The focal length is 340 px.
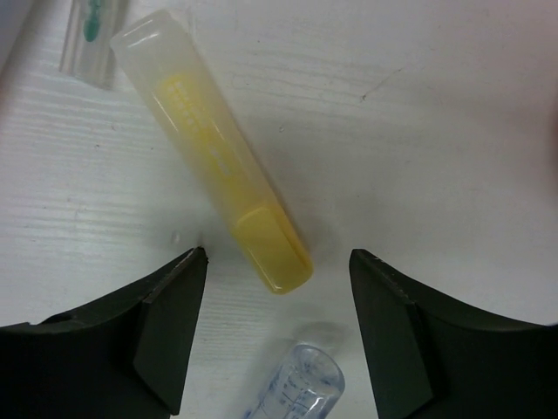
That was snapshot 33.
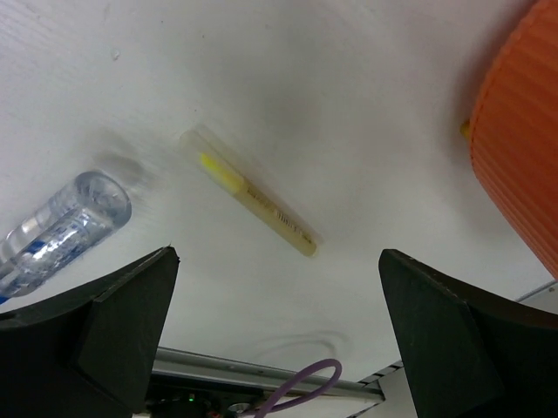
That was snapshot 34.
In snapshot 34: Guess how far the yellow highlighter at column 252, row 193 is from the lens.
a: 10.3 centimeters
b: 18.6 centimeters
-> b
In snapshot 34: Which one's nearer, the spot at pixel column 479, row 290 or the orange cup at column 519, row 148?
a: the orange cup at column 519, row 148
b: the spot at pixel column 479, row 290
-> b
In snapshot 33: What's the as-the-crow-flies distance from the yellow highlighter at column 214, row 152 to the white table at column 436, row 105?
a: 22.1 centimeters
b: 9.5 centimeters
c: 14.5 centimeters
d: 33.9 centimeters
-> b
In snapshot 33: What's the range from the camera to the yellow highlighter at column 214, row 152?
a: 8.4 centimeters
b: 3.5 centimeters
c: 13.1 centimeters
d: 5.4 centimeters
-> c
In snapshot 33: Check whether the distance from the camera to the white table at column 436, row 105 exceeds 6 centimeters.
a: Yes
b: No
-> a
